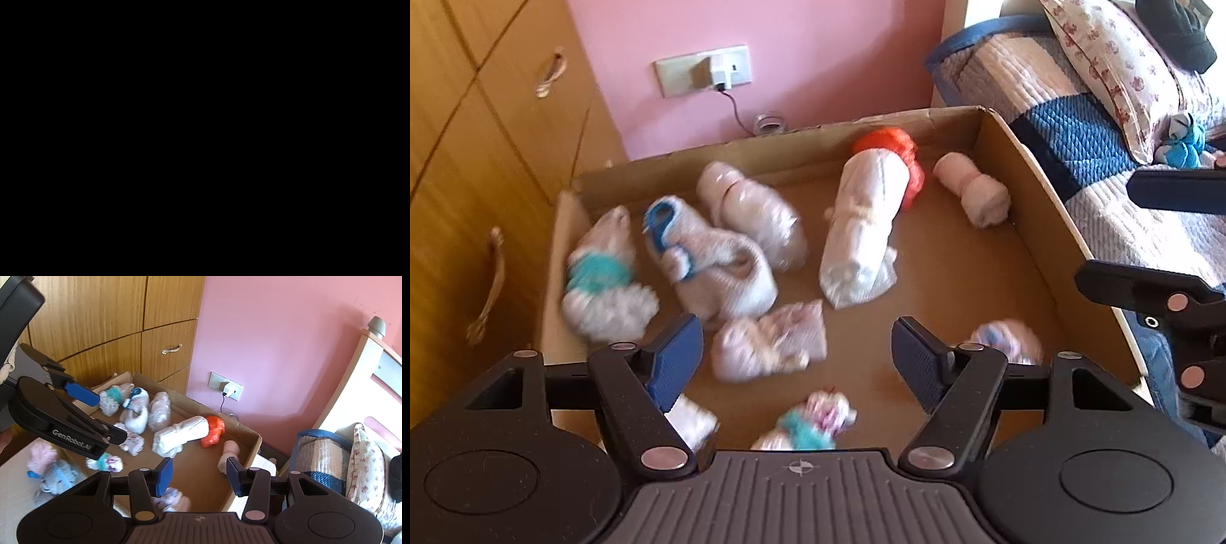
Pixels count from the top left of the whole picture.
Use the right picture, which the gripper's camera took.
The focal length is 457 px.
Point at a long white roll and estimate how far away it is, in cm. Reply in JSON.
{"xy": [865, 229], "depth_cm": 25.0}
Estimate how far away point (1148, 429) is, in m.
0.054
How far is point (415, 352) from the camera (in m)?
0.223
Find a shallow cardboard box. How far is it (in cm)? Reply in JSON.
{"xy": [1012, 173], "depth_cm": 28.7}
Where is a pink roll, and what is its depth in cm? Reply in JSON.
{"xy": [974, 186], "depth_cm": 28.5}
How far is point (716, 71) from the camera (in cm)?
72.4
